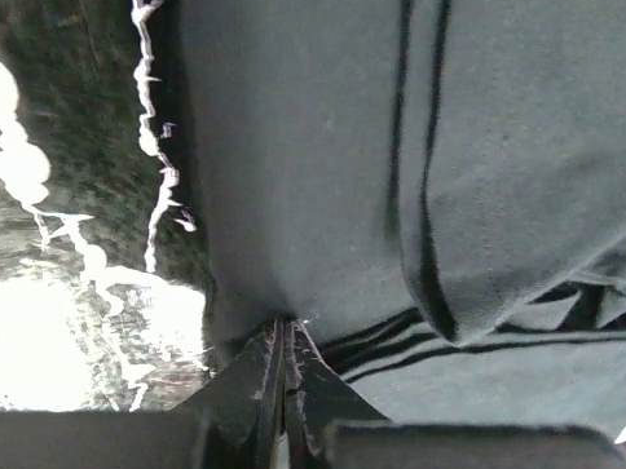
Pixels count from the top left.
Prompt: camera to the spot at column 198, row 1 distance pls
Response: 8.3 cm.

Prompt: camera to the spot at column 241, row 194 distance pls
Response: 11.1 cm.

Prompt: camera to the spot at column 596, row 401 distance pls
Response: 25.7 cm.

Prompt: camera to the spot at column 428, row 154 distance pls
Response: 11.9 cm.

